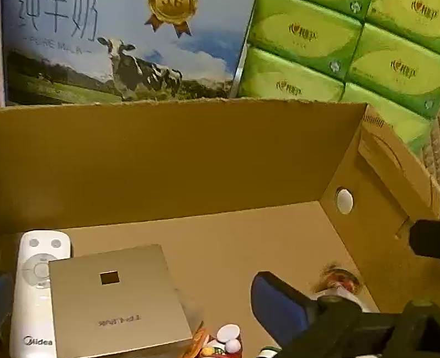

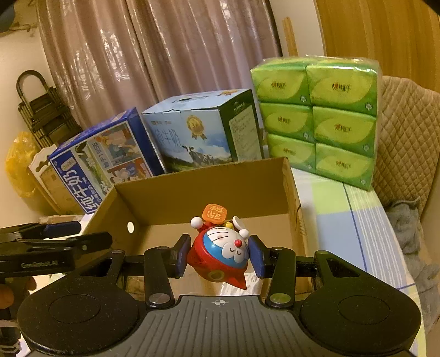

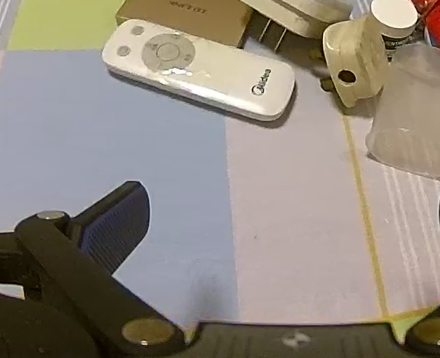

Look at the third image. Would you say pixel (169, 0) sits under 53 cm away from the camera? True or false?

True.

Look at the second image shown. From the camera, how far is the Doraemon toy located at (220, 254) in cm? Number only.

12.8

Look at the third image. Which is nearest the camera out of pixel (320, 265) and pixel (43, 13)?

pixel (320, 265)

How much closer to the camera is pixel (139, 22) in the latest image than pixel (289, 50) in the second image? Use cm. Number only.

41.2

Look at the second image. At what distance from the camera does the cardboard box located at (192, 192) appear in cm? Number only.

36.5

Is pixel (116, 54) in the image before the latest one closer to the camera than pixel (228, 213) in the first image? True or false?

False.

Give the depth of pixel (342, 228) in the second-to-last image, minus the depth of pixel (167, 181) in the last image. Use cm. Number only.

4.6

